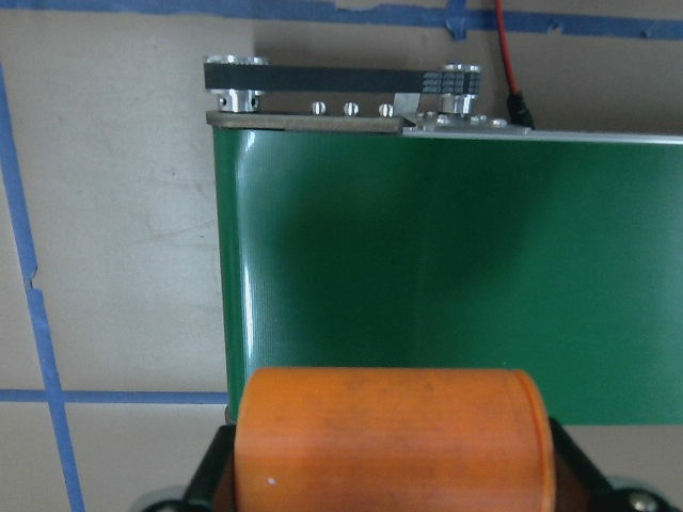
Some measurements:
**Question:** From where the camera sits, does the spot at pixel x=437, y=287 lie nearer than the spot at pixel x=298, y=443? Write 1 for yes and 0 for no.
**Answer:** 0

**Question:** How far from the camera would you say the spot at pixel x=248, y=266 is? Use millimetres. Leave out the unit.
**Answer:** 205

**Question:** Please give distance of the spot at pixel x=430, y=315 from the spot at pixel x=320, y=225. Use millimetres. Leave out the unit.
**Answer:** 62

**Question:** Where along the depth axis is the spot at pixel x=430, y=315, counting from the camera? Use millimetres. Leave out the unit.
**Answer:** 214

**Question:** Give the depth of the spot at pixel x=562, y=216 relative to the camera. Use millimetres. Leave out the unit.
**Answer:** 202

